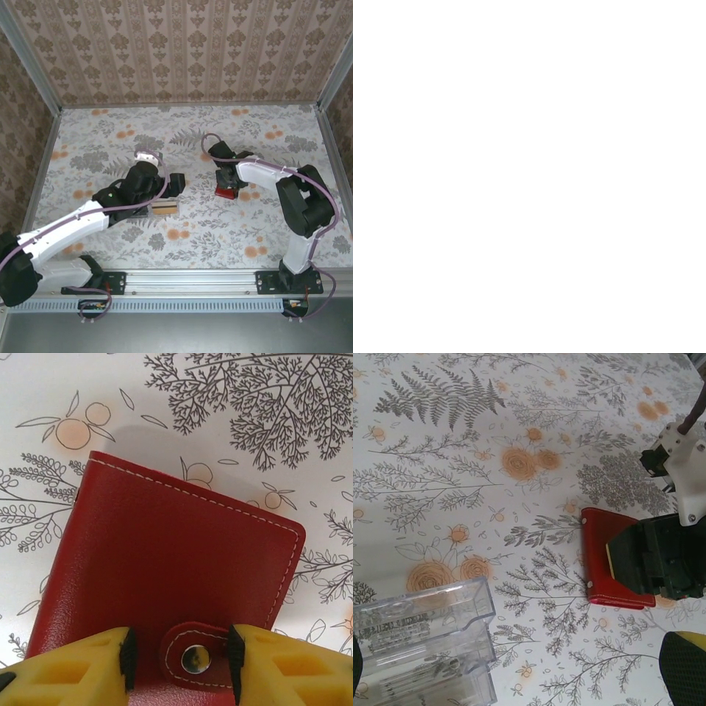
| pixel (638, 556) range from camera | 27.2 centimetres |
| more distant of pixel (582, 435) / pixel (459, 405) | Pixel (582, 435) |
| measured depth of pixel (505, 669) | 25.5 centimetres |
